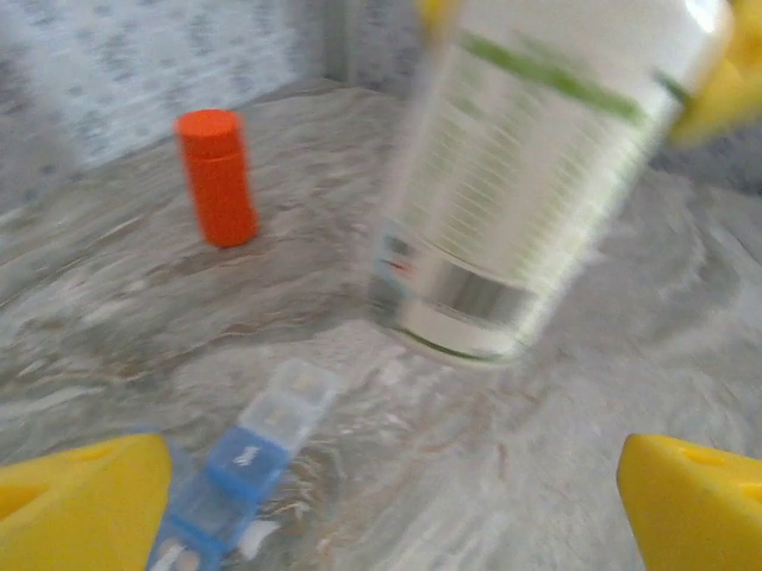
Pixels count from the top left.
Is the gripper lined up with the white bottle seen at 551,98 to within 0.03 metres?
no
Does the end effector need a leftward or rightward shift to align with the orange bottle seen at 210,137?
Left, judging by the image.
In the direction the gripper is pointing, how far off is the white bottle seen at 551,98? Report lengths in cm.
Something like 1.9 centimetres.
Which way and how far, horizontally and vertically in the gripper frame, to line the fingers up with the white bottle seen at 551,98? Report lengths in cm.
Go 2.7 centimetres right and 6.6 centimetres up.
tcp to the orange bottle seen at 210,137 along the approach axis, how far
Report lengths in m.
0.299 metres forward.
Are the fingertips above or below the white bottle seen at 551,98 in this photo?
The fingertips appear below the white bottle seen at 551,98 in the photo.
